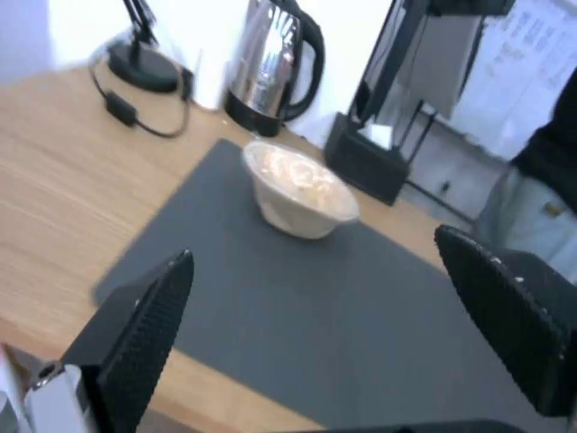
**depth of point (480, 71)
a) 443.1 cm
b) 234.5 cm**
b

**Distance of point (480, 71) relative to point (489, 408)?
a) 2450.4 cm
b) 542.5 cm
c) 255.3 cm
d) 1153.0 cm**
c

**Say how far point (146, 247) is from point (113, 356).
a) 56.4 cm
b) 112.4 cm
c) 28.3 cm**
c

**What is the depth value of point (113, 356)?
a) 50.9 cm
b) 6.9 cm
c) 26.2 cm
d) 13.5 cm**
b

**Give me the range from the camera to point (146, 247).
a) 158.9 cm
b) 55.4 cm
c) 93.9 cm
d) 32.7 cm**
d

**How much more remote from the camera is point (548, 24) than point (489, 408)?
a) 100.4 cm
b) 169.5 cm**
b

